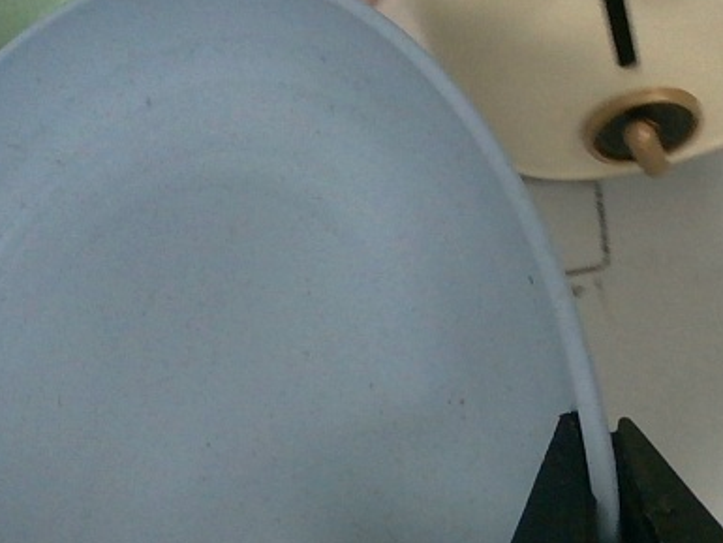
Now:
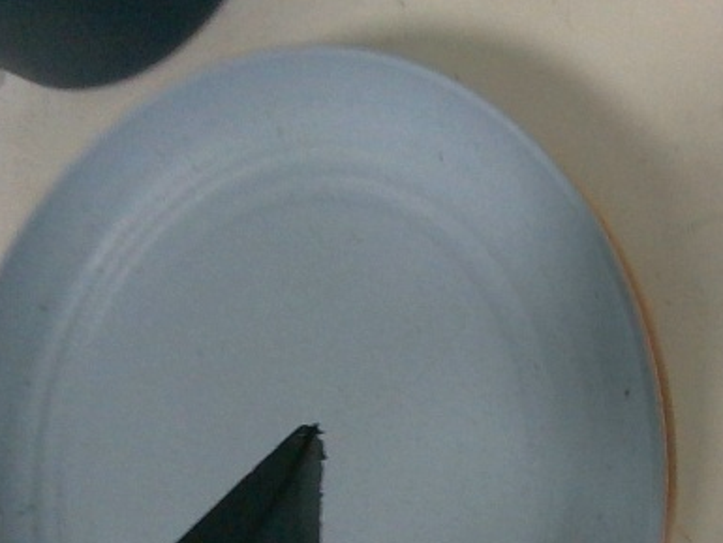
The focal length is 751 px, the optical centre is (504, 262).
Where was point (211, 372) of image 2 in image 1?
out of view
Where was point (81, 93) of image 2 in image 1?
out of view
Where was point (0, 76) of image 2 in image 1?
out of view
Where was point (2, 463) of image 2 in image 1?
out of view
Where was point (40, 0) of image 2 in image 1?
out of view
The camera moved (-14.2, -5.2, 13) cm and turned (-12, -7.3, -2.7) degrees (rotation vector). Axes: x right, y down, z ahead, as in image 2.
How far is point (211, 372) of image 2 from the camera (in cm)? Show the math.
Same point in image 1: out of view, so can't triangulate
Estimated depth ≈ 24.0 cm
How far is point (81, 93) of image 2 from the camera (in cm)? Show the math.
Same point in image 1: out of view, so can't triangulate
Estimated depth ≈ 31.2 cm
